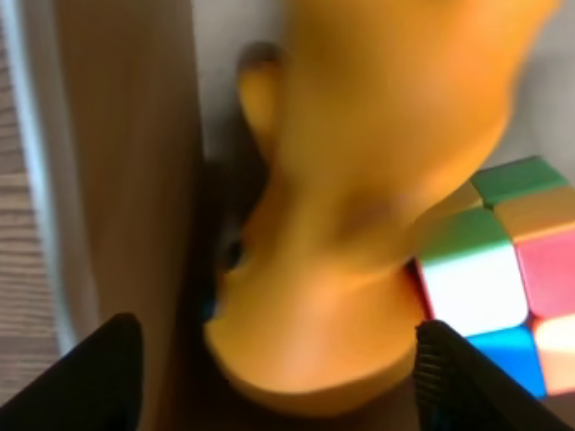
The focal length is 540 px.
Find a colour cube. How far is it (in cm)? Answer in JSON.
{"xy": [519, 262], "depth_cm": 13.8}
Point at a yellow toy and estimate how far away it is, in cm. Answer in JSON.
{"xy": [378, 106], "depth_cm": 11.8}
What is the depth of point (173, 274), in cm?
15.7
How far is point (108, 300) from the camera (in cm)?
11.1
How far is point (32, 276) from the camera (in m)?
0.219
